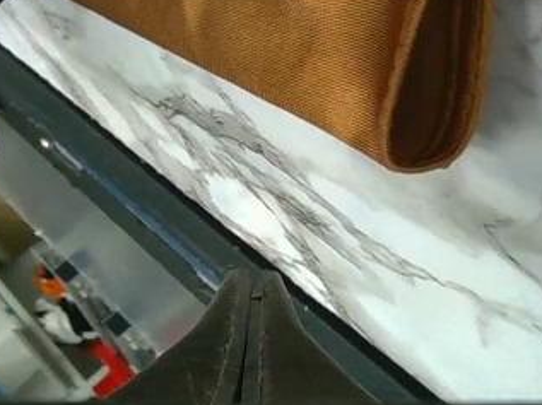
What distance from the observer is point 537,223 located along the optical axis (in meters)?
0.15

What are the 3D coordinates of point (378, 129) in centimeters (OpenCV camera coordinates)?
(2.1, -1.4, 13.2)

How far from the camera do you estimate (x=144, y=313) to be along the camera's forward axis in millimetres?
723

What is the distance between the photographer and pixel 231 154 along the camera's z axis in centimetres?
25.4

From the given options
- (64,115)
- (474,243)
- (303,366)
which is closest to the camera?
(303,366)

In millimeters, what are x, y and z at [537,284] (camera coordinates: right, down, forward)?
(65, 20, 163)

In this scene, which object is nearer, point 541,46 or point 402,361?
point 541,46

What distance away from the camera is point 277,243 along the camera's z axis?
28.0cm

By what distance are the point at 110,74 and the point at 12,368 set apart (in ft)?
7.32

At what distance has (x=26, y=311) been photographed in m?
2.30

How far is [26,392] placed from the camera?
2.33 meters

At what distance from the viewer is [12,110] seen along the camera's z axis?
516 millimetres

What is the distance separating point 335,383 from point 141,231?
38.0cm

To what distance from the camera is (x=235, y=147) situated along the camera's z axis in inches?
9.73

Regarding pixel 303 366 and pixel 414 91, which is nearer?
pixel 303 366

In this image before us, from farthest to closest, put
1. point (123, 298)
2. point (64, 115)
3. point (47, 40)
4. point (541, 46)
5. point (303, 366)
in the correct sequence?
point (123, 298) → point (64, 115) → point (47, 40) → point (541, 46) → point (303, 366)

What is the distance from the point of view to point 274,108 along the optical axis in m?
0.20

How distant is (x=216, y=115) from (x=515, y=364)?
0.422ft

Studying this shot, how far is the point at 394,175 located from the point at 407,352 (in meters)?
0.10

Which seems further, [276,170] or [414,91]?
[276,170]

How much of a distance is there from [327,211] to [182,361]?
13.6 cm

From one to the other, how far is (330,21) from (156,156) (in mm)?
205

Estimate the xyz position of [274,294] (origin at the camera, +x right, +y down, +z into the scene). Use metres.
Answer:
(0.001, 0.017, 0.127)
